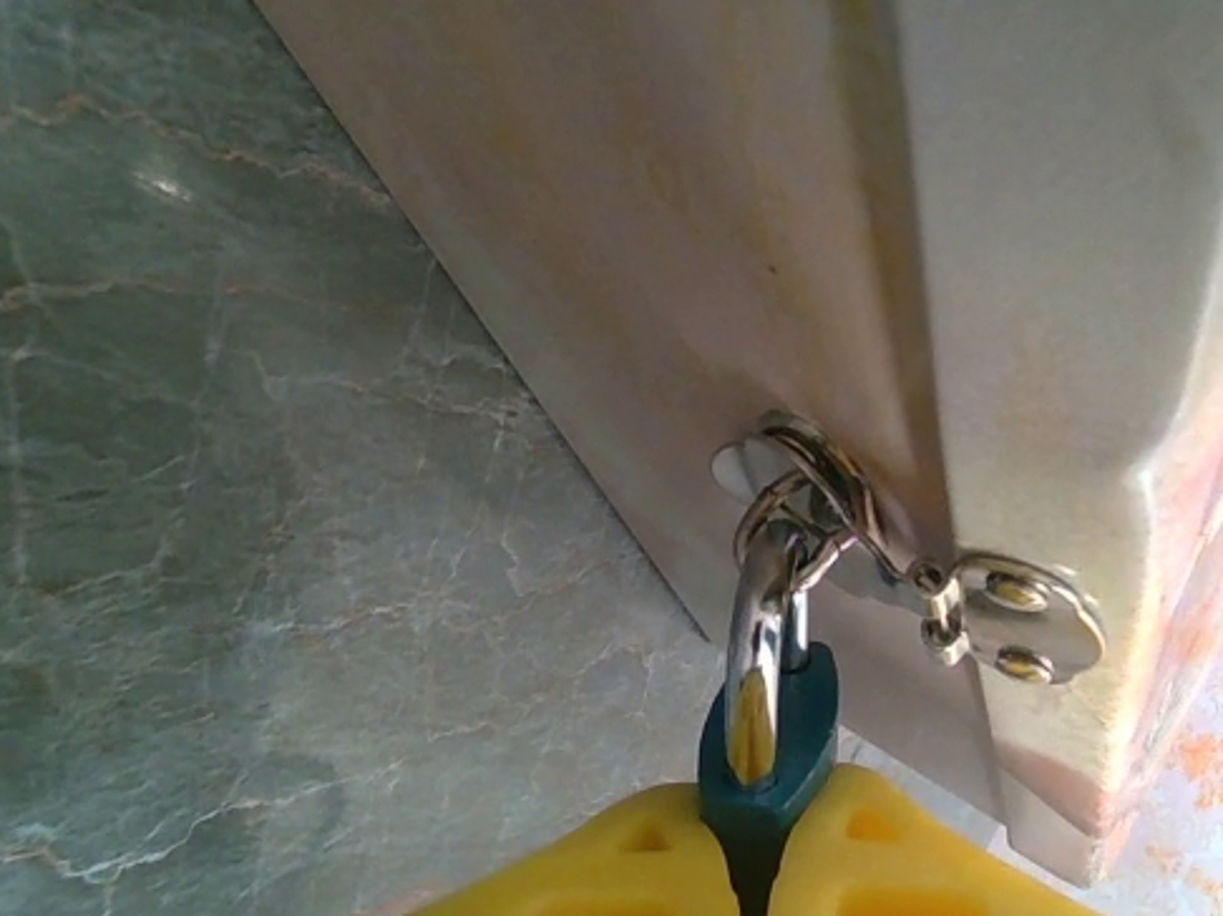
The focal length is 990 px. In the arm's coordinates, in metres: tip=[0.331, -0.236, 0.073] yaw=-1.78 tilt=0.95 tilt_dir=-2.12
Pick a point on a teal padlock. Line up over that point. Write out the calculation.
Teal padlock: pixel (768, 753)
Where the gripper would land: (355, 562)
Error right in the picture ~ 0.001 m
Error up in the picture ~ 0.016 m, after correcting for the viewing angle (in raw pixels, the point is below the landing spot)
Picture right, in the arm's axes = (cos(yaw), sin(yaw)) = (cos(-1.78), sin(-1.78)) = (-0.208, -0.978)
Picture up, in the arm's axes = (-sin(yaw), cos(yaw)) = (0.978, -0.208)
Move = error right * picture right + error up * picture up = 0.001 * (-0.208, -0.978) + 0.016 * (0.978, -0.208) = (0.015, -0.004) m
Target = tip + move = (0.331, -0.236) + (0.015, -0.004) = (0.346, -0.240) m
Length of the move = sqrt(0.015**2 + (-0.004)**2) = 0.016 m
Lined up before moving (within 0.02 m)? 0.016 < 0.02, so yes
